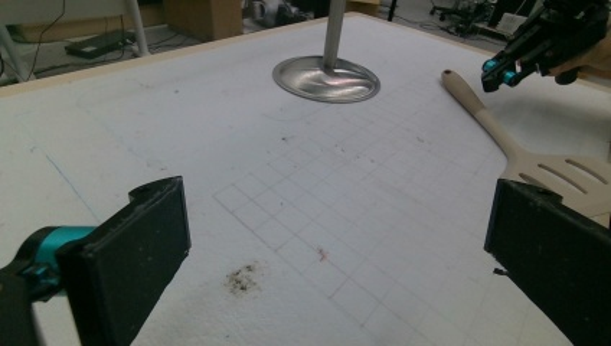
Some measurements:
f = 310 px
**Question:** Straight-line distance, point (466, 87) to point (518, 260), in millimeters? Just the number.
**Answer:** 395

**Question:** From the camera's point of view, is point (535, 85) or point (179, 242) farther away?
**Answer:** point (535, 85)

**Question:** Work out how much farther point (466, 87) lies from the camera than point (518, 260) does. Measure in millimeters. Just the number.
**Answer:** 334

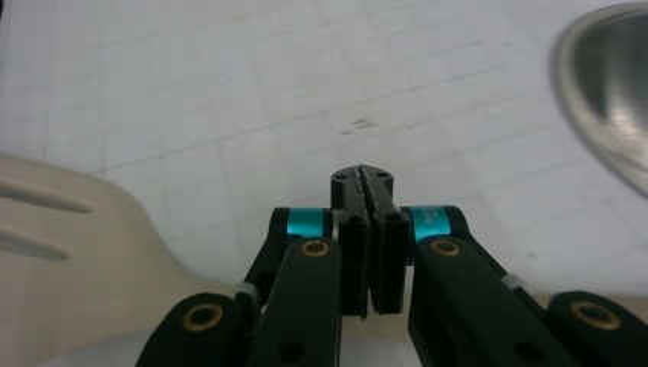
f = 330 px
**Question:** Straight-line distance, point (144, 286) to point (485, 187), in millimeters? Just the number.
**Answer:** 127

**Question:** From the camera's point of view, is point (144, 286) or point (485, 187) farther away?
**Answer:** point (485, 187)

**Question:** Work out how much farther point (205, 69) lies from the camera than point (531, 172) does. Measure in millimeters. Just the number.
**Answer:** 27

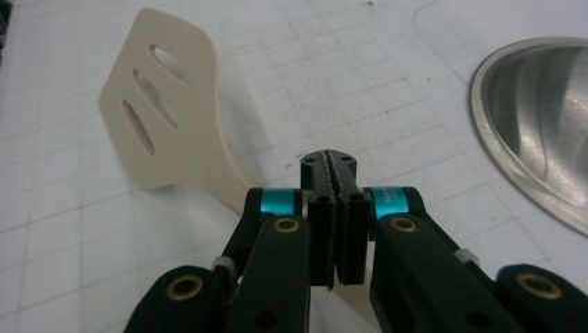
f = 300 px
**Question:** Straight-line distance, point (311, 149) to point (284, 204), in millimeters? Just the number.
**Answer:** 85

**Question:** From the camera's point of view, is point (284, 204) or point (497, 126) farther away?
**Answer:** point (497, 126)

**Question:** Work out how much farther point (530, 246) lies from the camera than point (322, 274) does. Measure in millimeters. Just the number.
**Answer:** 54

